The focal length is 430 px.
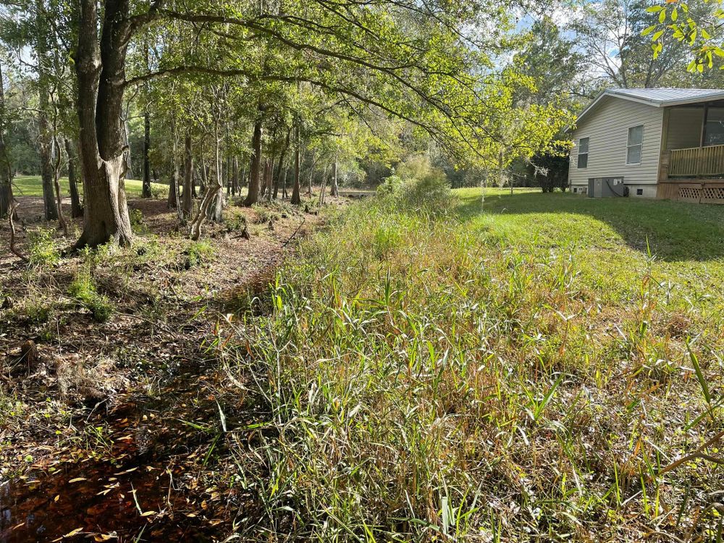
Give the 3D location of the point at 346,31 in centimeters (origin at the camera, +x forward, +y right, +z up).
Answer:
(765, -28, 429)

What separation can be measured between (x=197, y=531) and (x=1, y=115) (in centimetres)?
999

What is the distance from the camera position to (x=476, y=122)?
8086 mm

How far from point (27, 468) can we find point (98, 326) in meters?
2.36

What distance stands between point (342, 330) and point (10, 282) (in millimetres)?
5294

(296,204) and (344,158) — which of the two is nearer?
(296,204)

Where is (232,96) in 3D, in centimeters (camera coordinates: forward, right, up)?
(1120, -338, 457)

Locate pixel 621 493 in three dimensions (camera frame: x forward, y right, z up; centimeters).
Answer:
(262, 159, -136)

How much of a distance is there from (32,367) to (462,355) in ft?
13.8

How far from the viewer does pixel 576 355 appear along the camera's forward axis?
3959 millimetres

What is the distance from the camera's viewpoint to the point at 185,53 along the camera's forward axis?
8.09 meters

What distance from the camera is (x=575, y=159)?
71.4 feet

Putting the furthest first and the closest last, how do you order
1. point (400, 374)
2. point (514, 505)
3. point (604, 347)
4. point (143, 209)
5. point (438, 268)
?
point (143, 209) > point (438, 268) > point (604, 347) > point (400, 374) > point (514, 505)

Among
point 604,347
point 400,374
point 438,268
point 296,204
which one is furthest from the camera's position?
point 296,204

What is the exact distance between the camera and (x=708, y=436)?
10.0 ft

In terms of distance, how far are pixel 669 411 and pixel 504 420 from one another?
138 cm

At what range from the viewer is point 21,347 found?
4516 mm

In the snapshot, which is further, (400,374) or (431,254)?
(431,254)

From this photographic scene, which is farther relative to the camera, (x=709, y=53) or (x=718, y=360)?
(x=718, y=360)

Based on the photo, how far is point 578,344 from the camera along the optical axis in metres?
4.11

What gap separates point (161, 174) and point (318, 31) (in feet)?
89.3

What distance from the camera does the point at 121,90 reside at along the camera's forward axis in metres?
7.86

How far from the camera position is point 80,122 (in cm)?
742
